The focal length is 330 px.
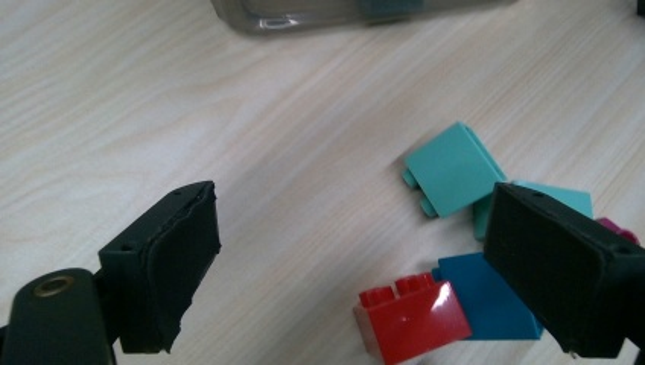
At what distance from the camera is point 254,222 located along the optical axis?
0.149 m

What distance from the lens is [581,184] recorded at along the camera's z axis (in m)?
0.168

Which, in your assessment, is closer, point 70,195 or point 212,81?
point 70,195

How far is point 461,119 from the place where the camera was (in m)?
0.175

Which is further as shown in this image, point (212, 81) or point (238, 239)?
point (212, 81)

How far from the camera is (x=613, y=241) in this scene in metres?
0.064

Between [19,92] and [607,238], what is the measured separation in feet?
0.767

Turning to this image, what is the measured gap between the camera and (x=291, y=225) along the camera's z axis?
15.0cm

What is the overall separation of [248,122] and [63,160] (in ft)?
0.285

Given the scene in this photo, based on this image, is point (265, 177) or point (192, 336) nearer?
point (192, 336)

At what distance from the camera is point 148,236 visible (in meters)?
0.068

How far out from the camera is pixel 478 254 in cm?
12.9

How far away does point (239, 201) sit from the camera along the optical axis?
15.2 cm

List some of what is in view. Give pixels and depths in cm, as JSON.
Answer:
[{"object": "red brick", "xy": [411, 314], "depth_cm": 11.2}, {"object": "blue brick", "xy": [486, 300], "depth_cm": 12.5}]

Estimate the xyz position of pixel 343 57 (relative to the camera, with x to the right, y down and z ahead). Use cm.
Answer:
(1.1, -6.9, 18.2)

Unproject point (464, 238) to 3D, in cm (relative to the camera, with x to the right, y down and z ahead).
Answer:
(6.7, 2.6, 15.4)

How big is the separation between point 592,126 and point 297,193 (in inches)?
6.53
